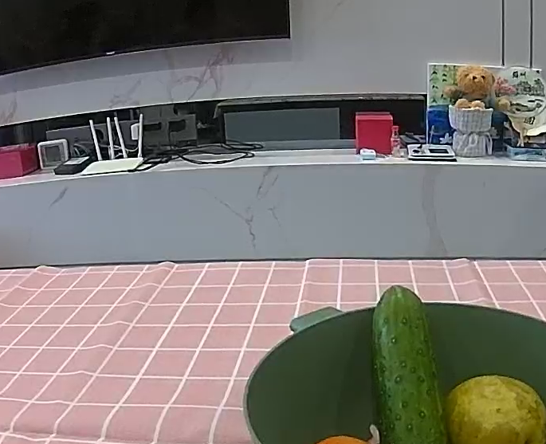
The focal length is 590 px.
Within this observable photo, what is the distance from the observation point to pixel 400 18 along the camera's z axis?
1.857 meters

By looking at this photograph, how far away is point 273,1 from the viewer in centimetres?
180.5

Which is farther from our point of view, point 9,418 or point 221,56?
point 221,56

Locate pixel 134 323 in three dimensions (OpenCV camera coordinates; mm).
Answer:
(-133, 93, 555)

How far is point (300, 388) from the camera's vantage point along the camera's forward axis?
327 millimetres

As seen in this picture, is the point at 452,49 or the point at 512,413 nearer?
the point at 512,413

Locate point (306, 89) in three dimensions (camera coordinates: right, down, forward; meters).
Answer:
(0.105, -0.445, 1.972)

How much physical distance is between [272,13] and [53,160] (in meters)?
0.949

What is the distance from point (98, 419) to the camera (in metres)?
0.395

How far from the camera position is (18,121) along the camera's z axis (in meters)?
2.126

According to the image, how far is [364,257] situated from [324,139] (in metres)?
0.455

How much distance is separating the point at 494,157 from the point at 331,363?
5.295ft

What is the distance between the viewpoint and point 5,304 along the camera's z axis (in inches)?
24.64

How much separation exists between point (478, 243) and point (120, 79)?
1325mm

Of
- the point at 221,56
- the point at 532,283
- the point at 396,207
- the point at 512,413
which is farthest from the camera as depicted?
the point at 221,56

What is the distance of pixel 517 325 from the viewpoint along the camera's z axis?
33.2 centimetres

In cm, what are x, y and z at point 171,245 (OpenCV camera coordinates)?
(-32.5, 7.2, 190.2)

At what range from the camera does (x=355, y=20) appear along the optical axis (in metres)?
1.877

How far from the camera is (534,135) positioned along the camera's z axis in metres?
1.794

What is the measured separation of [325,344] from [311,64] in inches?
67.27

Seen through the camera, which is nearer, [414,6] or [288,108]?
[414,6]

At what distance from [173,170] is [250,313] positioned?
133.5 centimetres

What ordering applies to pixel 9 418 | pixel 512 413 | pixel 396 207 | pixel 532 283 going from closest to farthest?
pixel 512 413, pixel 9 418, pixel 532 283, pixel 396 207
